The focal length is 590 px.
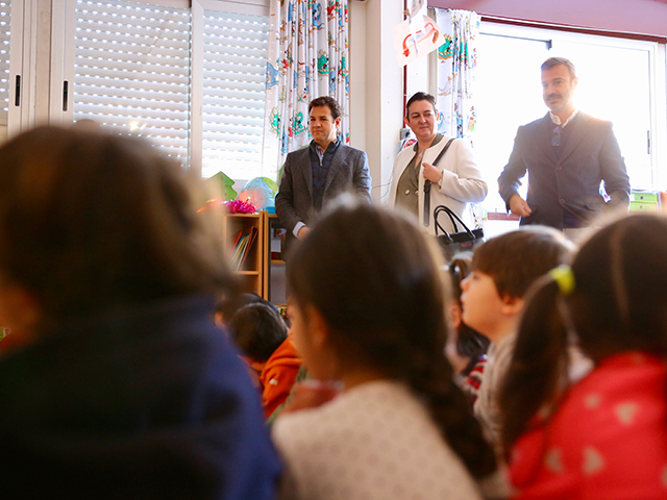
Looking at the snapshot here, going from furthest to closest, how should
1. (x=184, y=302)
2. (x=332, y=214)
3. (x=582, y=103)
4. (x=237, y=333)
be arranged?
1. (x=582, y=103)
2. (x=237, y=333)
3. (x=332, y=214)
4. (x=184, y=302)

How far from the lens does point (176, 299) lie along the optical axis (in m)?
0.51

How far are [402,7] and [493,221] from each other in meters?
1.68

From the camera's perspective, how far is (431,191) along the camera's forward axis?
2.71 metres

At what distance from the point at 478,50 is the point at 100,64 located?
263 cm

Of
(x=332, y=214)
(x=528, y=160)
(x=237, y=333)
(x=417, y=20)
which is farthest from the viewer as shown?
(x=417, y=20)

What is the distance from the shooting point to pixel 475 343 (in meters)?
1.56

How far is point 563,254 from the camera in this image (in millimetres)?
1069

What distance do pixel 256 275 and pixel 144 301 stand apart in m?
2.98

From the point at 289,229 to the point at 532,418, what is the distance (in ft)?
8.04

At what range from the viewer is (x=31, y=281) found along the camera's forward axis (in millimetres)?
489

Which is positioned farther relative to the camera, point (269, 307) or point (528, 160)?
point (528, 160)

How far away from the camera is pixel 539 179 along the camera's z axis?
2.54 m

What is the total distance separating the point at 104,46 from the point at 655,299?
12.5 feet

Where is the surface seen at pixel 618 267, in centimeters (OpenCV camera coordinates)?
(32, 2, 67)

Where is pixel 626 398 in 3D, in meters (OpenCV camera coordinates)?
(0.31, 0.16, 0.62)

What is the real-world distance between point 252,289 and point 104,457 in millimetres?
3040

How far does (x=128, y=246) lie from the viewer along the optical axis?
1.61 ft

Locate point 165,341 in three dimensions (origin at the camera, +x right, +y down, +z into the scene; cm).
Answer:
(-14, 7, 48)

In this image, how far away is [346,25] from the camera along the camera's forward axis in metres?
4.01

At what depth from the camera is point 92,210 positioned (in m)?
0.48

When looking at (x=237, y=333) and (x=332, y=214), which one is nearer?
(x=332, y=214)

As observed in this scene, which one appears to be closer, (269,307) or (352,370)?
(352,370)
